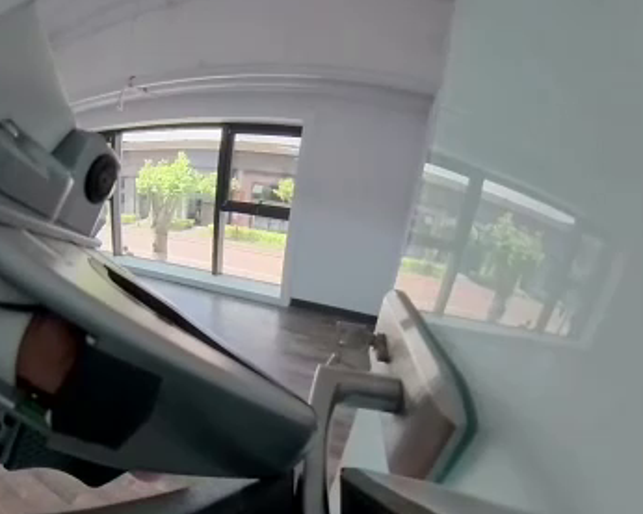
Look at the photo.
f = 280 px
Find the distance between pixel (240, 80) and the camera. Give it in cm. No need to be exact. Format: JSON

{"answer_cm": 228}

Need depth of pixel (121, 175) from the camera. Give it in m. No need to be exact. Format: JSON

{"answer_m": 3.20}

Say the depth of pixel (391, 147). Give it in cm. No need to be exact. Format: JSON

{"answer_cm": 240}

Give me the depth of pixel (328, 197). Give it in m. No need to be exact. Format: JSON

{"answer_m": 2.58}

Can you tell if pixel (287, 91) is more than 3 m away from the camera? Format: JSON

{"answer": false}

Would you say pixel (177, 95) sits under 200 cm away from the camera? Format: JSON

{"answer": false}

